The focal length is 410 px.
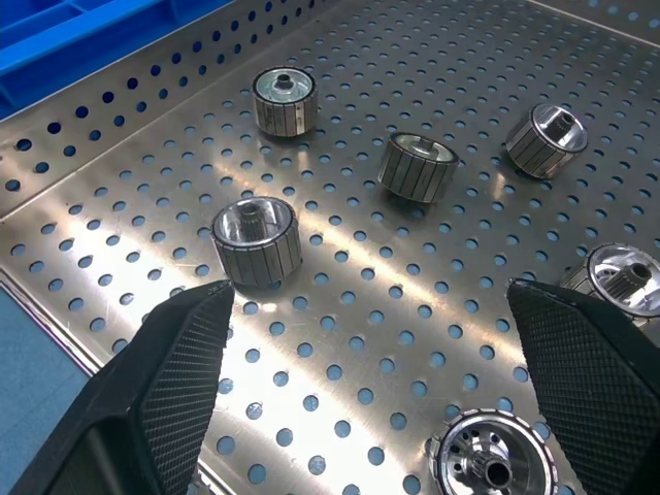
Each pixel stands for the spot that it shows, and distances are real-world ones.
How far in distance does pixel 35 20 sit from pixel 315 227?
0.661 feet

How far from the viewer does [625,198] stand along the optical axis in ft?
0.80

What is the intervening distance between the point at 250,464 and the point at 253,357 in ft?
0.14

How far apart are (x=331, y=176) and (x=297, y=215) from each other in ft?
0.11

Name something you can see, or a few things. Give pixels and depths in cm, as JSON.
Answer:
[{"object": "metal roller", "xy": [494, 469], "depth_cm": 13.1}]

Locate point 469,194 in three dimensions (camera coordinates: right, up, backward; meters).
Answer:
(0.085, 0.031, -0.238)

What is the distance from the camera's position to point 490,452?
0.14 m

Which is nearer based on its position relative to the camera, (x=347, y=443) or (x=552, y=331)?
(x=552, y=331)

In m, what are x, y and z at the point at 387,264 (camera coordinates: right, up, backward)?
(0.032, -0.009, -0.207)

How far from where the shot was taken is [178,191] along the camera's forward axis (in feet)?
0.74

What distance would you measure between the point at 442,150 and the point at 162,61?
0.553 ft

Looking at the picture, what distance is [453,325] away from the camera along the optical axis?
190 millimetres

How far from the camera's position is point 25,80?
7.40 inches

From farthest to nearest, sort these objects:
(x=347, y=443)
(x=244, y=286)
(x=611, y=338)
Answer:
(x=244, y=286)
(x=347, y=443)
(x=611, y=338)

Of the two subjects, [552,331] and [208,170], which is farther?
[208,170]

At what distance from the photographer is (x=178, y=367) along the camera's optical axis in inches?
2.72

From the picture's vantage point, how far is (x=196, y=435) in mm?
77

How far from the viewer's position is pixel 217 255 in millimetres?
187
